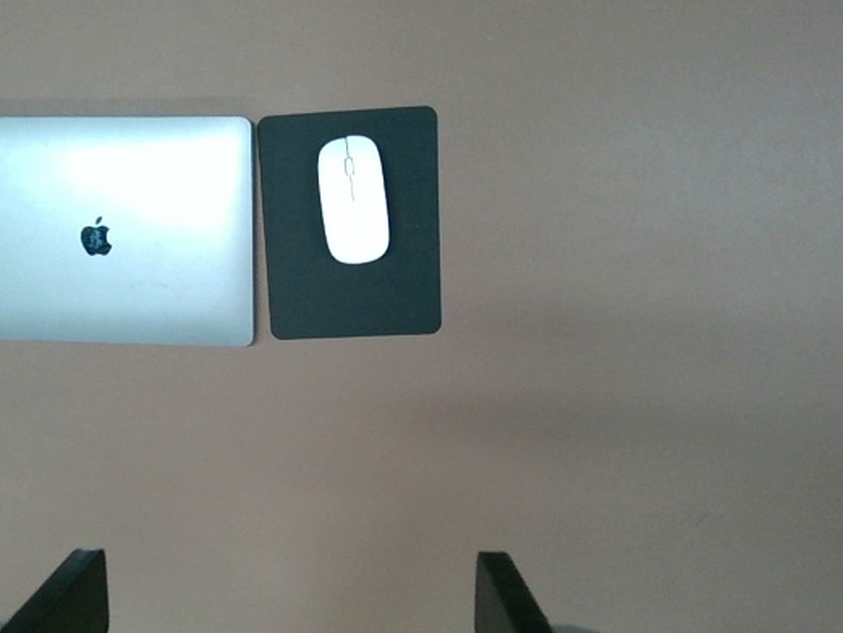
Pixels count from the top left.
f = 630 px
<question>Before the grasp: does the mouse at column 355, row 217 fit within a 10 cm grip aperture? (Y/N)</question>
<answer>Y</answer>
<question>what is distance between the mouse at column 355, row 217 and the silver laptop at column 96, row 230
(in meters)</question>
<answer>0.247 m</answer>
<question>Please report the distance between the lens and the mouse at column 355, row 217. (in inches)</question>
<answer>22.5 in</answer>
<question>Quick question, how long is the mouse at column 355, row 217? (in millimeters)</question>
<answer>113 mm</answer>
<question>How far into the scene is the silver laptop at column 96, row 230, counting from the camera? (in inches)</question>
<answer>23.5 in</answer>
